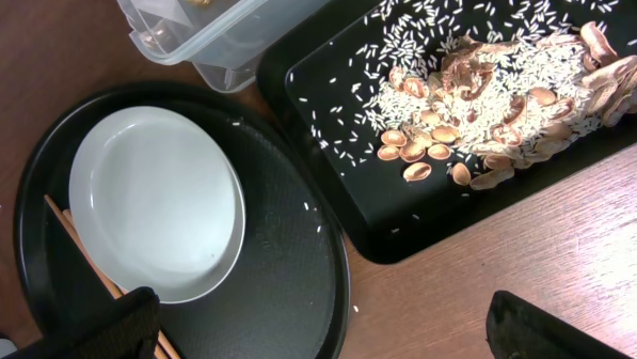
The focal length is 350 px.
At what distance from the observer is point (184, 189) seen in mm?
334

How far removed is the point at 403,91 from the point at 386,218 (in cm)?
10.6

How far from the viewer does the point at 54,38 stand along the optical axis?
34.9 cm

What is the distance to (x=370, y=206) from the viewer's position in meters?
0.297

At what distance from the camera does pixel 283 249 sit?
321mm

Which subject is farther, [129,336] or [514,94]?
[514,94]

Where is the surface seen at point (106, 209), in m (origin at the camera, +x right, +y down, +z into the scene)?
(-0.217, 0.031, 0.354)

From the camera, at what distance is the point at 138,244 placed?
0.356 metres

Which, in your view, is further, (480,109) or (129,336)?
(480,109)

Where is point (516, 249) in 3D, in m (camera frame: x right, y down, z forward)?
(0.162, 0.057, 0.279)

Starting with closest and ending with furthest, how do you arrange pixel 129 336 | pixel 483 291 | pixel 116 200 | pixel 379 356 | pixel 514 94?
pixel 129 336
pixel 514 94
pixel 483 291
pixel 379 356
pixel 116 200

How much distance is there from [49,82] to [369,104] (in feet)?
1.089

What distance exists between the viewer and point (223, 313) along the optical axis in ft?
1.138

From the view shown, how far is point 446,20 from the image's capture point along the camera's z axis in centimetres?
26.2

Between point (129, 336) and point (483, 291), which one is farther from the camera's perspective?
point (483, 291)

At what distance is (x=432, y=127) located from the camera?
27.3 cm

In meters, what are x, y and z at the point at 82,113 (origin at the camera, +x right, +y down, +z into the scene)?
(-0.227, -0.063, 0.333)

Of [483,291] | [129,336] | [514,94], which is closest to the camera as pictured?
[129,336]

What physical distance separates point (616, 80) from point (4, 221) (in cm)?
60.7

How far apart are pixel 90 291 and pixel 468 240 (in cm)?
39.8

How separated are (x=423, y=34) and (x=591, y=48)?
11.7 centimetres

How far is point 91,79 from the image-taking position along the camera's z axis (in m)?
0.346

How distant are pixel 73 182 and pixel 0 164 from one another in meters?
0.130
